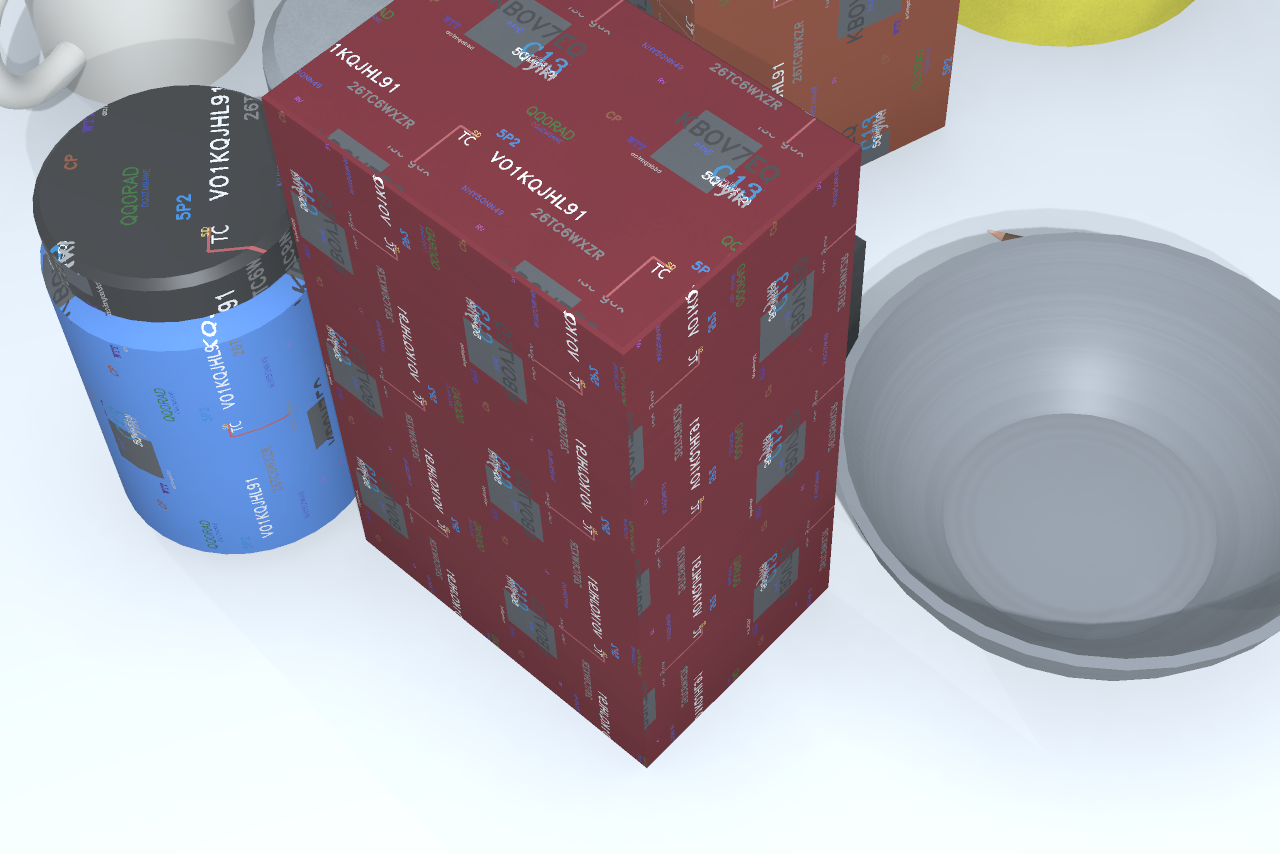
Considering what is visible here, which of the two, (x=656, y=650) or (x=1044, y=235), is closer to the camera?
(x=656, y=650)

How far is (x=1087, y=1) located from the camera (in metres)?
0.659

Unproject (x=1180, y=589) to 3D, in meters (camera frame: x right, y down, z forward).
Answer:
(0.136, 0.041, 0.555)

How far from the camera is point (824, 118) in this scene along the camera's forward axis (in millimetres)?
620

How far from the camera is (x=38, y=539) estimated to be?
57.9 centimetres

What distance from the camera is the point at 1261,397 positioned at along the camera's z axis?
0.566m

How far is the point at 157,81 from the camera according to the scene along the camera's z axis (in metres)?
0.664

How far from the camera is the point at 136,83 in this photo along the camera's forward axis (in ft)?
2.174

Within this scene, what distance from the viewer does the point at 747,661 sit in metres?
0.546

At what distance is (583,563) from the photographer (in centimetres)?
47.9

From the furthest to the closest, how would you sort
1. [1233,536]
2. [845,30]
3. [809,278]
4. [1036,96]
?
[1036,96]
[845,30]
[1233,536]
[809,278]

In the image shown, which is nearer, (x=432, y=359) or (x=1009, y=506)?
(x=432, y=359)

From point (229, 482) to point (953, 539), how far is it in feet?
0.600

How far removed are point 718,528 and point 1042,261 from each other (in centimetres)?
14.3

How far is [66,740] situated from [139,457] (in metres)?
0.072

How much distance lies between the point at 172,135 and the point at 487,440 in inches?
4.30

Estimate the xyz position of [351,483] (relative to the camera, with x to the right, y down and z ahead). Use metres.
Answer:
(-0.075, 0.015, 0.571)
